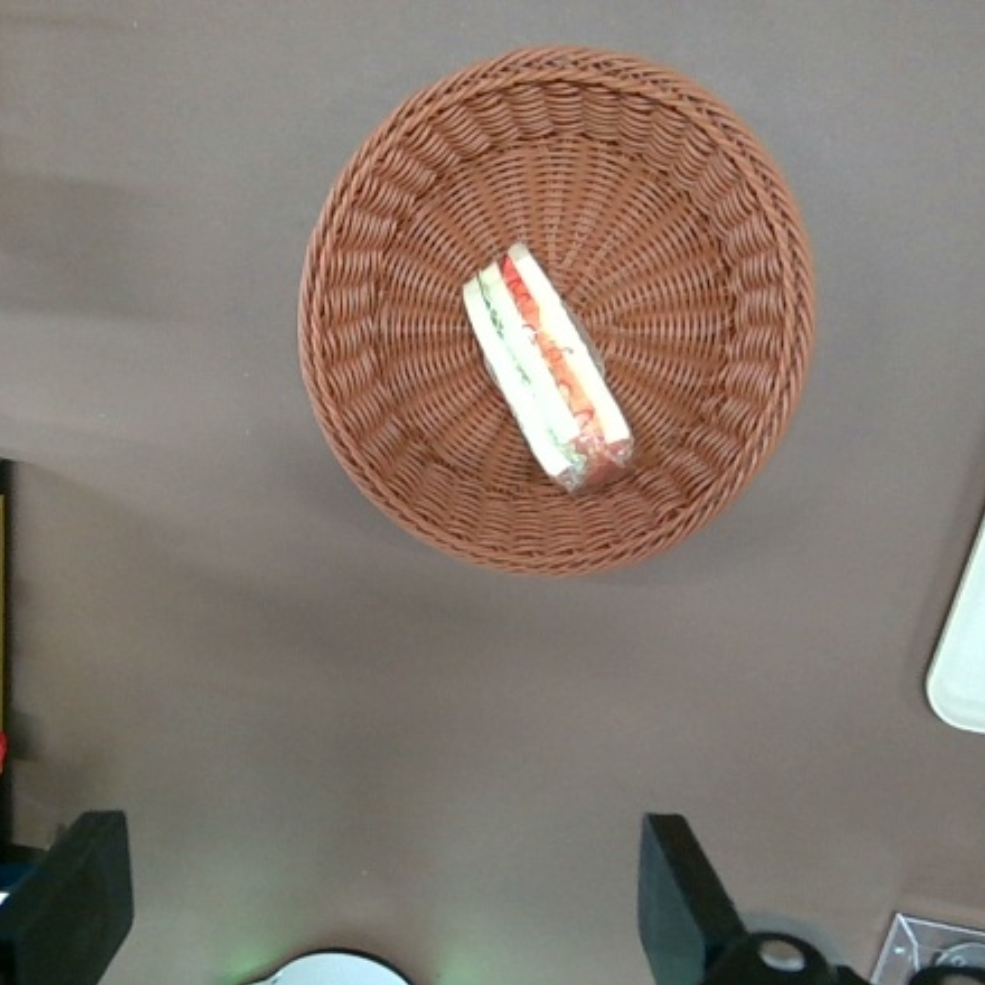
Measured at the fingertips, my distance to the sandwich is 34.1 cm.
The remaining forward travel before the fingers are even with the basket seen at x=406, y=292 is 40.8 cm.
